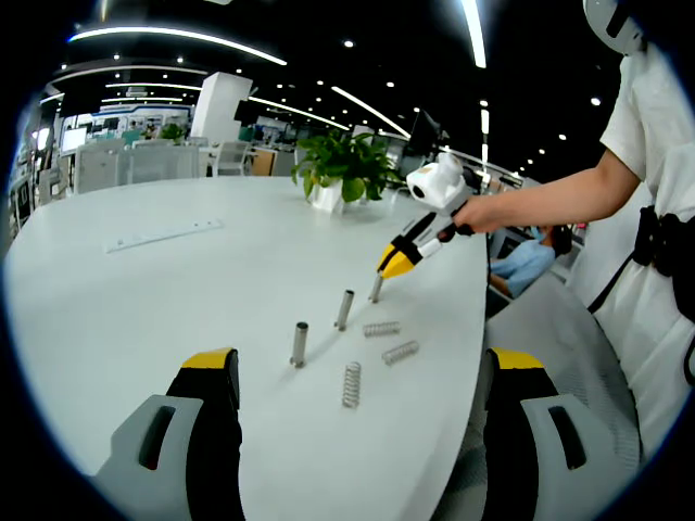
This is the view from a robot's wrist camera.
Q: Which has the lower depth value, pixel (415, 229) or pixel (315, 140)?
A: pixel (415, 229)
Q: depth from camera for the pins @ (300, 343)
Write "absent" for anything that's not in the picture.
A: It's about 8.1 inches away.
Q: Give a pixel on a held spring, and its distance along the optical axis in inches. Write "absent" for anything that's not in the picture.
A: absent
